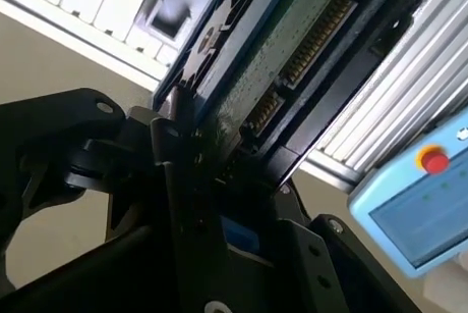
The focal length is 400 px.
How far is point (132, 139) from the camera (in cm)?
11.5
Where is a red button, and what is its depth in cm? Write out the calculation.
Location: (434, 160)
Edge pixels: (426, 153), (444, 171)
Size in pixels = √((444 − 426)² + (171 − 153)²) = 25 px
Physical size ≈ 3.1 cm
Distance from the camera = focal length × physical size ÷ size in pixels = 400 × 3.1 ÷ 25 = 49.6 cm
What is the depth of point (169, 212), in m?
0.086
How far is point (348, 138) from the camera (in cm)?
53.7
